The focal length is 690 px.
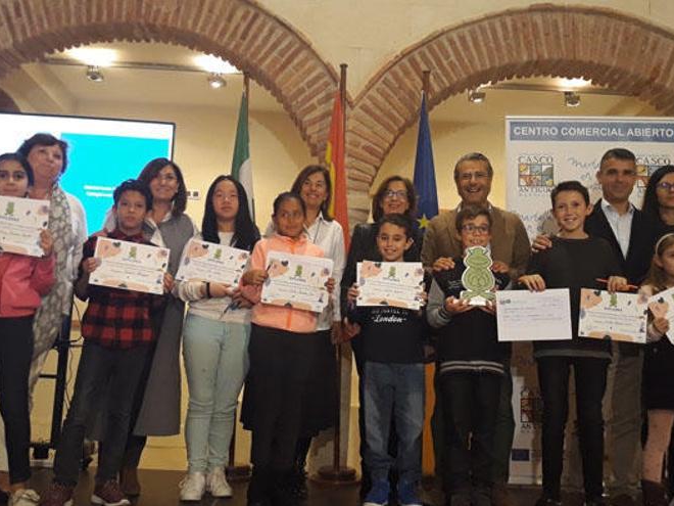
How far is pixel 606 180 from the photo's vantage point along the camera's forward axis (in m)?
3.98

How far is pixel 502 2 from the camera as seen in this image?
5.17m

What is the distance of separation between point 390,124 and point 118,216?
7.63 ft

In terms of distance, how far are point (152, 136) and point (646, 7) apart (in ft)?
13.1

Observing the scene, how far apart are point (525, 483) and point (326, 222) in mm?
1992

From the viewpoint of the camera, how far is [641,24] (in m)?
5.15

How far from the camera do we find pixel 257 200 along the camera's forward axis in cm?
799

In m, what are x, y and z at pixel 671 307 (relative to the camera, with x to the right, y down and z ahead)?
(1.58, 0.26, 3.27)

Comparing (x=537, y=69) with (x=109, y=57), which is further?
(x=109, y=57)

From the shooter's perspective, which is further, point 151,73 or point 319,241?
point 151,73

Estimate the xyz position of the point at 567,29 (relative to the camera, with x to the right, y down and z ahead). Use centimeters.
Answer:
(170, -165, 511)

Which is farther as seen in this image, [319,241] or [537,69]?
[537,69]

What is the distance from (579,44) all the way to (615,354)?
2.44 meters

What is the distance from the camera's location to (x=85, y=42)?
5170 millimetres

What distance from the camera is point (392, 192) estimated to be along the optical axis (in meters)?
3.72

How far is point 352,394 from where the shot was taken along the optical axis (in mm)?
6786

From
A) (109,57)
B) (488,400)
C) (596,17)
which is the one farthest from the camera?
(109,57)

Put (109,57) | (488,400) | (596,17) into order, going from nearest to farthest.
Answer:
(488,400), (596,17), (109,57)

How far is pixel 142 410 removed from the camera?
10.9ft

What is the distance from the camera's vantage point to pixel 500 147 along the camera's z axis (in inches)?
323

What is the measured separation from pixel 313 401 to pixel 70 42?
3393mm

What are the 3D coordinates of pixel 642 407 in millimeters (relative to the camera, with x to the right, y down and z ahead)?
(1609, 812, 3649)

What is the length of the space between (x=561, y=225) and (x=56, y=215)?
99.5 inches
